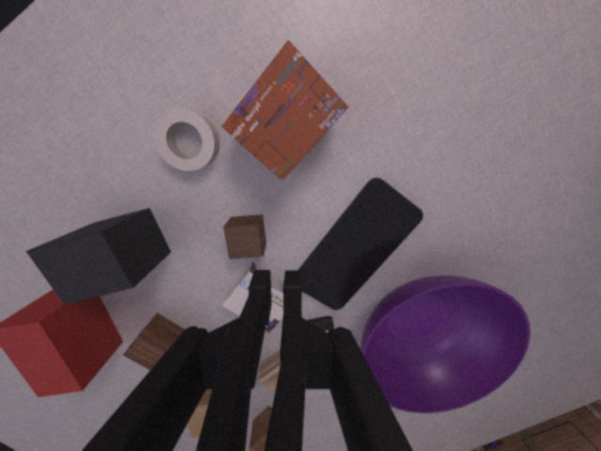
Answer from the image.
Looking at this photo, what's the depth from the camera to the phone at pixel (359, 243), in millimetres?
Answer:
271
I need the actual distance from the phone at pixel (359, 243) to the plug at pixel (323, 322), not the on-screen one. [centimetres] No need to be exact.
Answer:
11
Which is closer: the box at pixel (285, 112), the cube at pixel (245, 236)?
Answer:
box
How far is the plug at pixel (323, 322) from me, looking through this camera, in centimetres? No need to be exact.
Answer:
31
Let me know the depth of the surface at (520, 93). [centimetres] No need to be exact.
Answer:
23
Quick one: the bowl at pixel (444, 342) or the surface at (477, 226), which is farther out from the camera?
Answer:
bowl at pixel (444, 342)
